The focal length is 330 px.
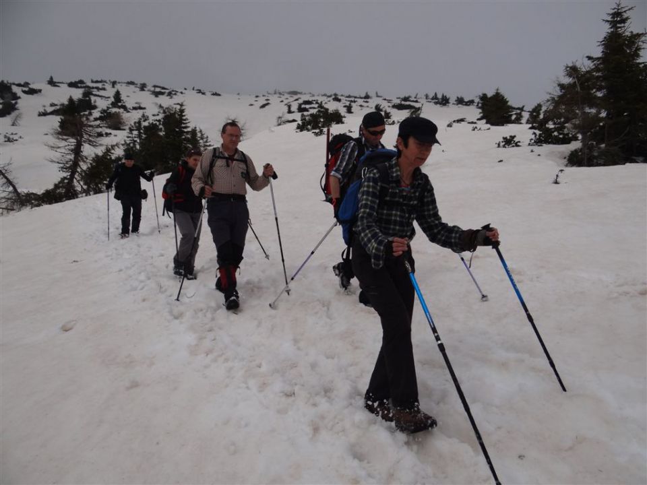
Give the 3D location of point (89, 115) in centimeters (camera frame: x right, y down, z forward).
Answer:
(-1821, -988, 2575)

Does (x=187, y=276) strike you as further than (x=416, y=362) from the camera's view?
Yes

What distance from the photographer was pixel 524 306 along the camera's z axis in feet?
9.57

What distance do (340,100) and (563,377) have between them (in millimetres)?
65299

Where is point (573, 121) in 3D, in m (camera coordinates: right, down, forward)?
(8.83, -4.27, 11.69)

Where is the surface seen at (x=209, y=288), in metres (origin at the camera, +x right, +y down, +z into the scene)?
(-1.83, 0.74, 5.34)

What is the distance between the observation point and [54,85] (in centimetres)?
7225

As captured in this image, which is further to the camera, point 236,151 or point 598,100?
point 598,100

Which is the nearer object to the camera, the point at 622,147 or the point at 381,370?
the point at 381,370

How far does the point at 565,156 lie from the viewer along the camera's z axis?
39.5ft

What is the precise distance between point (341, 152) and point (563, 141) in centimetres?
1350

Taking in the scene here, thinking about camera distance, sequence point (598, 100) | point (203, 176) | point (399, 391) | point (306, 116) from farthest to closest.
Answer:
point (306, 116), point (598, 100), point (203, 176), point (399, 391)

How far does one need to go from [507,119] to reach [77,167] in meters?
31.7

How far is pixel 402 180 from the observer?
2.59 metres

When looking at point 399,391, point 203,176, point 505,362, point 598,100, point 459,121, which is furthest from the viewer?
point 459,121

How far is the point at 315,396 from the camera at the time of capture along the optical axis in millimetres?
2988

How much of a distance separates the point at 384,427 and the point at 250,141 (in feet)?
90.9

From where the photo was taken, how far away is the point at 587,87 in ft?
37.5

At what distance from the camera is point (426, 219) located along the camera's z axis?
9.34ft

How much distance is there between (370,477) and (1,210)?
29.3 metres

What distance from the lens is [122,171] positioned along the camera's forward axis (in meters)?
9.12

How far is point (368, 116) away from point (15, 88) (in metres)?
89.1

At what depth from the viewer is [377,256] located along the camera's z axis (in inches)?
91.1
